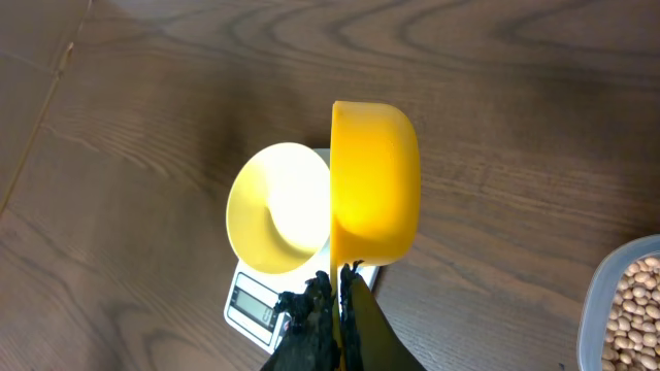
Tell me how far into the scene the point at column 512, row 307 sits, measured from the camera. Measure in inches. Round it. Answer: It's 11 inches away.
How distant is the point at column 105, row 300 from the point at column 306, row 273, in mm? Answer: Somewhere around 380 millimeters.
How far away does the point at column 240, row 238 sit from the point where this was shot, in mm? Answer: Depth: 320 millimeters.
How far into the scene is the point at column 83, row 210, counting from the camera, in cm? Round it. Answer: It's roughly 60 centimeters from the lens.
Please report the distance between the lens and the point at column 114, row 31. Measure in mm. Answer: 704 millimeters from the camera.
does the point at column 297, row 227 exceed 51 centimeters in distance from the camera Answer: No.
